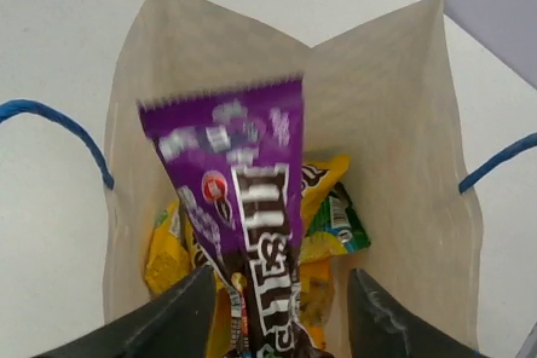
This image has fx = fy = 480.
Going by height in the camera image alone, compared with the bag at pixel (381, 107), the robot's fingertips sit lower.
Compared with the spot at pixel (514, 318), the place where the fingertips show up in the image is higher.
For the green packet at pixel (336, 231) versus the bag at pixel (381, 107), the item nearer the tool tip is the bag.
